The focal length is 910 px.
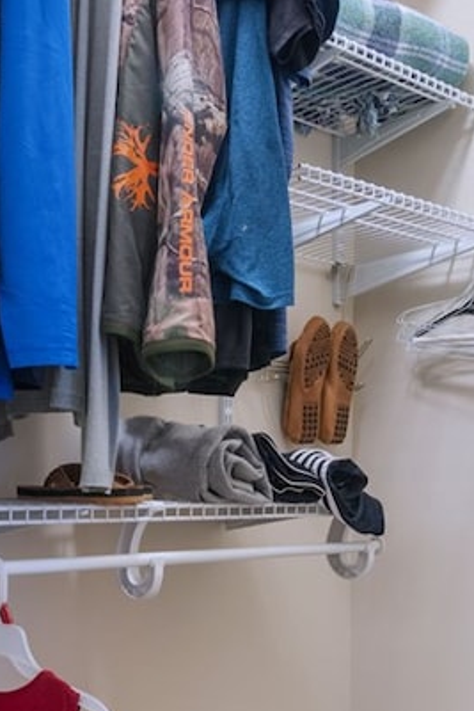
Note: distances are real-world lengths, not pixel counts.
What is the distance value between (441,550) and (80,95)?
1.20m

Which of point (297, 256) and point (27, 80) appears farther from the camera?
point (297, 256)

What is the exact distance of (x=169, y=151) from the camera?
105 centimetres

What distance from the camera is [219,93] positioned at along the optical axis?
1.12 meters

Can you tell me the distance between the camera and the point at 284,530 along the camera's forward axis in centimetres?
189

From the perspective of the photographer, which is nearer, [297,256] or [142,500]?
[142,500]

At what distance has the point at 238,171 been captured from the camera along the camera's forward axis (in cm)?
114

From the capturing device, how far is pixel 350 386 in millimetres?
1980

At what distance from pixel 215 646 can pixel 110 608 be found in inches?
10.7

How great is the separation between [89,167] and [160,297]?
190mm

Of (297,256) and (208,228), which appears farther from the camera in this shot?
(297,256)

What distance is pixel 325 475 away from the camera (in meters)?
1.54

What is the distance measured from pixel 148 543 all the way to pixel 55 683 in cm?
63

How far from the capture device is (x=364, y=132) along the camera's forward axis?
1.99 m

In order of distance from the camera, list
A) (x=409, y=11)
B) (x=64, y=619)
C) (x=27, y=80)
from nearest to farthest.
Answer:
1. (x=27, y=80)
2. (x=64, y=619)
3. (x=409, y=11)

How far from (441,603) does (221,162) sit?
1.10m

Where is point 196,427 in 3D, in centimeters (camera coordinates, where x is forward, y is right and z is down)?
(148, -7, 12)

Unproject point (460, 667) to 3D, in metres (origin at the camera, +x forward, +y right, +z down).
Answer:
(1.79, 0.45, 0.63)

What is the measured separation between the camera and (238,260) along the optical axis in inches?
43.8

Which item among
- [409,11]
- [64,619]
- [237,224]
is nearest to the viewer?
[237,224]

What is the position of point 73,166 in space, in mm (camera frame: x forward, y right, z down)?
(957, -170, -190)

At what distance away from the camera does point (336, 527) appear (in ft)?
5.82

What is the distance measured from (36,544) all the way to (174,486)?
271 millimetres
